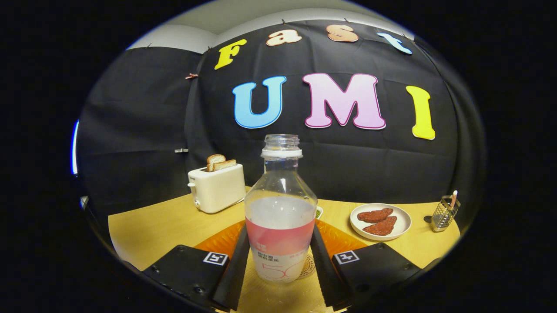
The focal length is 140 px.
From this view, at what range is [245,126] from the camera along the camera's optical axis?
709mm

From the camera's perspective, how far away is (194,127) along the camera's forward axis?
891 millimetres

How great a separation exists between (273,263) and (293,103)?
63.7 cm

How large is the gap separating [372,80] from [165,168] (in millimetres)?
1375

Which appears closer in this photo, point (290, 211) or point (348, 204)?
point (290, 211)

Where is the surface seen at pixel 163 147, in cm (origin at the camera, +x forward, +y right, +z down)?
(76.1, -86.4, -12.4)

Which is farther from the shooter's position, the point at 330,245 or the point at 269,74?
the point at 269,74

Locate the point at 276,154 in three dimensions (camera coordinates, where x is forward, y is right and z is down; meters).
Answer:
(0.099, -0.004, -0.006)

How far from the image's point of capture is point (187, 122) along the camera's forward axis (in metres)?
0.88

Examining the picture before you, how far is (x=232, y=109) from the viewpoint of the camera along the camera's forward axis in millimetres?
737

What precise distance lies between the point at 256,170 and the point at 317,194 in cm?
33.2

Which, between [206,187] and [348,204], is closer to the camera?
[206,187]

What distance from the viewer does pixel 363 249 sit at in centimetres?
6.6

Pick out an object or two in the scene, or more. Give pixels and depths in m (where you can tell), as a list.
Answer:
- white plate (400, 217)
- wooden table (148, 226)
- orange mat (217, 239): 0.093 m
- small metal holder (444, 213)
- round coaster (308, 266): 0.176 m
- cream toaster (216, 188): 0.434 m

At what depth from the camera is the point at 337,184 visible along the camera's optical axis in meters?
0.56

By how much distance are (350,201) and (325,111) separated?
1.485 feet

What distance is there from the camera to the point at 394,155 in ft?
1.47

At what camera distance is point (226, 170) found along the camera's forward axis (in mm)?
471
